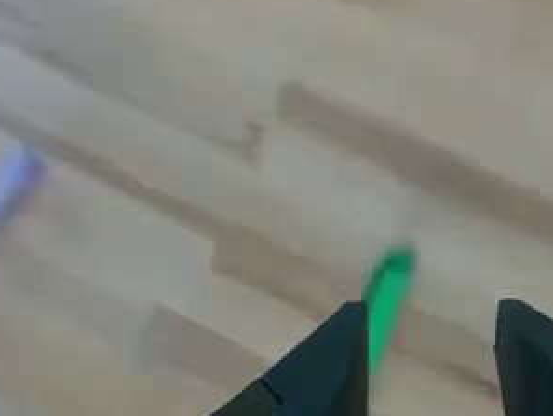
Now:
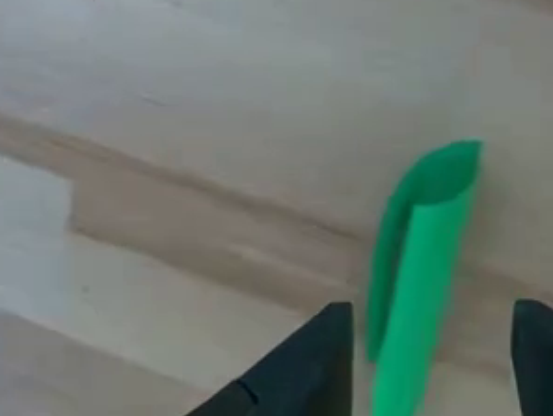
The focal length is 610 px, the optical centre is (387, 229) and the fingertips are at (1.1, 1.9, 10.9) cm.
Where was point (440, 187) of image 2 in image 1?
[398, 265]
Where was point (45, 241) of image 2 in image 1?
[194, 270]
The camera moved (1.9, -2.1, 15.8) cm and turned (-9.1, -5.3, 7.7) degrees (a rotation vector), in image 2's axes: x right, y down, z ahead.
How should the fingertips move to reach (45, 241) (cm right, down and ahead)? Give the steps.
Match in image 1: (194, 270)
Lens distortion: small
Corrected for the turn = (194, 270) rotated by (9.1, 5.3, -7.7) degrees = (255, 194)
Shift in x = 255 - 45 = 210 px
Pixels from centre = 255 - 387 = -132 px
Depth = (focal length · move right - pixels from centre · move ahead) / shift = (610 · 1.9 - (-132) · 15.8) / 210 = (1159 - (-2085.6)) / 210 = 3244.6 / 210 = 15.5 cm
Right of the camera = (x - centre x) · depth / focal length = (45 - 387) · 15.5 / 610 = -8.7 cm
Down from the camera = (y - centre y) · depth / focal length = (241 - 229) · 15.5 / 610 = 0.3 cm
Offset = (right, down, depth) - fingertips = (-8.7, 0.3, 15.5) - (1.1, 1.9, 10.9) = (-9.8, -1.6, 4.6) cm
Between the fingers? no
